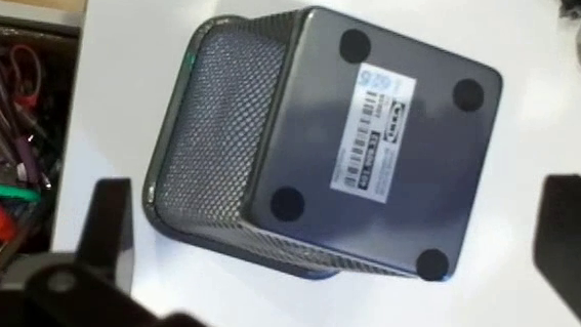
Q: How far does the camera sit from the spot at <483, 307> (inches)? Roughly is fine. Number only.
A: 15
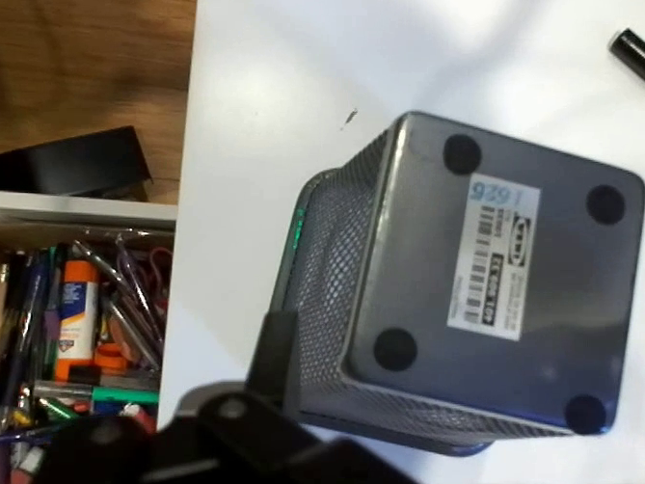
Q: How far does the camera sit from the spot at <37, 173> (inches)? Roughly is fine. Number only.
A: 36
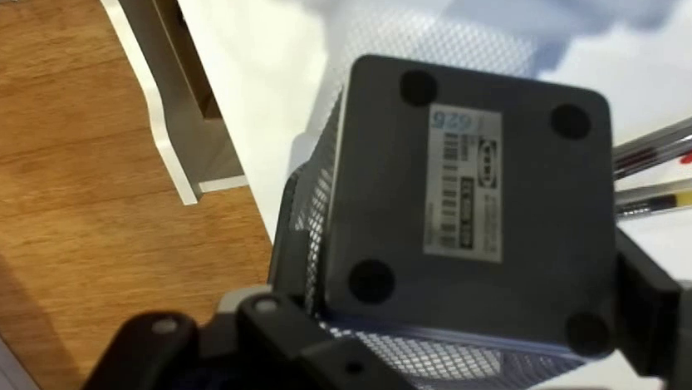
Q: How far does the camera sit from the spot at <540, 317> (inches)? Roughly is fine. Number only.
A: 5
